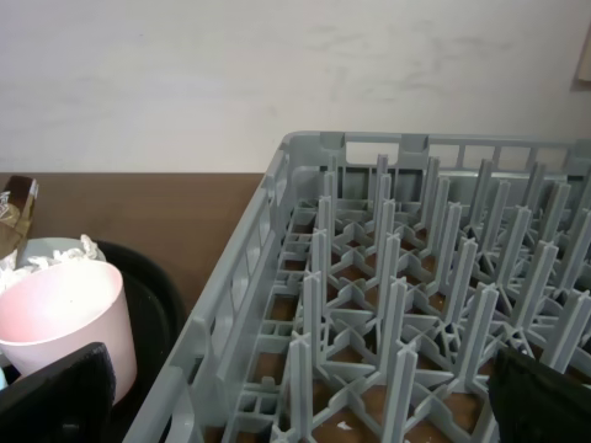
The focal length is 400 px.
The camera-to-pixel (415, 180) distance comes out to 19.3 inches.
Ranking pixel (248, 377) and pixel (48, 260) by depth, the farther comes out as pixel (48, 260).
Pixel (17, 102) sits 24.0 inches from the camera.
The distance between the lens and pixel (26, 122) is 24.5 inches.
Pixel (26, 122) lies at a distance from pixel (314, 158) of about 18.5 inches.
